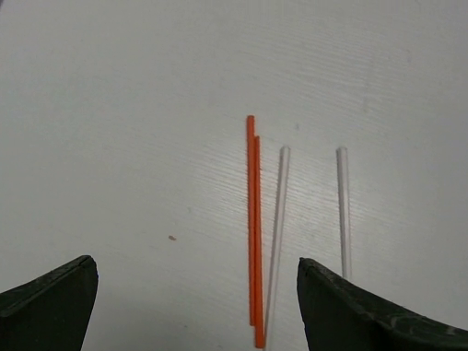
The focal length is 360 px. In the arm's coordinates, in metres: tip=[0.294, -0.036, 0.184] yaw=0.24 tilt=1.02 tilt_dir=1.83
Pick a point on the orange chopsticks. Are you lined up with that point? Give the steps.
Orange chopsticks: at (253, 230)
Going straight down, the gripper lands at: (209, 269)
Gap right in the image ~ 0.039 m
Gap up in the image ~ 0.035 m
Image right, in the arm's axes = (cos(yaw), sin(yaw)) = (cos(0.24), sin(0.24)) = (0.971, 0.238)
Image up, in the arm's axes = (-sin(yaw), cos(yaw)) = (-0.238, 0.971)
Move = gap right * image right + gap up * image up = 0.039 * (0.971, 0.238) + 0.035 * (-0.238, 0.971) = (0.030, 0.043) m
New position = tip + move = (0.294, -0.036) + (0.030, 0.043) = (0.324, 0.007) m
Distance to move = sqrt(0.030**2 + 0.043**2) = 0.052 m
Lined up (within 0.02 m)? 0.052 >= 0.02, so no
